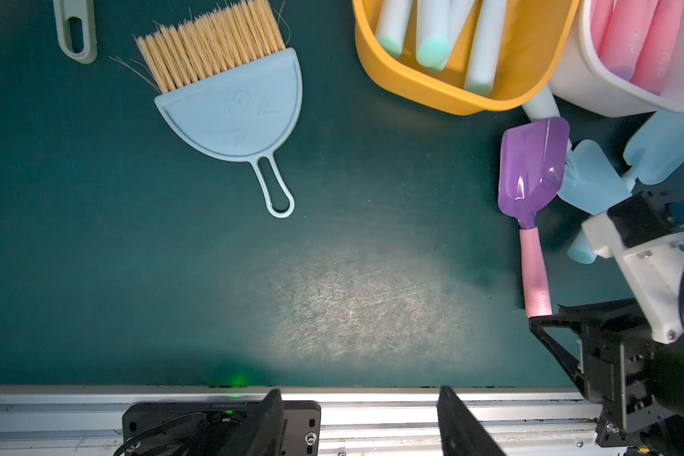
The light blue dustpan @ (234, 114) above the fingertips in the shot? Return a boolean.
True
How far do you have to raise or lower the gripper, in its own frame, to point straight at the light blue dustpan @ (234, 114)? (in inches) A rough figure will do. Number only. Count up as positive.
3
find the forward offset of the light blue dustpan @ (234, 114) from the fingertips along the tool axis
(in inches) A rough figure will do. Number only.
7
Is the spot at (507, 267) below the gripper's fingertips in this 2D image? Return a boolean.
False
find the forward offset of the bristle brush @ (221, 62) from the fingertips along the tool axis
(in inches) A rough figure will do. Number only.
7
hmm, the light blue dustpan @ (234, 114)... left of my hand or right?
left
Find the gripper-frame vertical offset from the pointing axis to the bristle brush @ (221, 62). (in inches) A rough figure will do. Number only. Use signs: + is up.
5
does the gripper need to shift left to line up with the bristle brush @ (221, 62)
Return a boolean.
True
